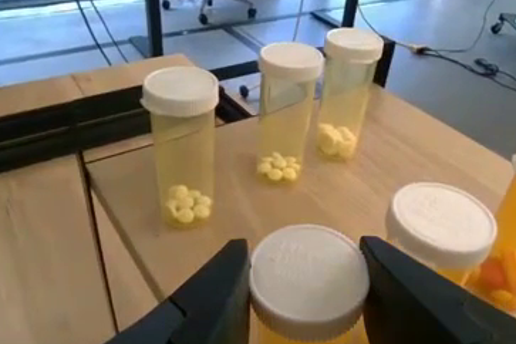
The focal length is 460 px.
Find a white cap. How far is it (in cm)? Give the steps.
Location: (307, 272)
Edge pixels: (309, 225), (309, 340)
Size in pixels = 340 - 225 = 115 px
Physical size ≈ 2.5 cm
Distance from the camera = focal length * physical size / size in pixels = 460 * 2.5 / 115 = 10.0 cm
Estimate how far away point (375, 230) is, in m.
0.20
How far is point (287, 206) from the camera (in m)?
0.21
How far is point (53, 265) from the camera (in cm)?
35.6
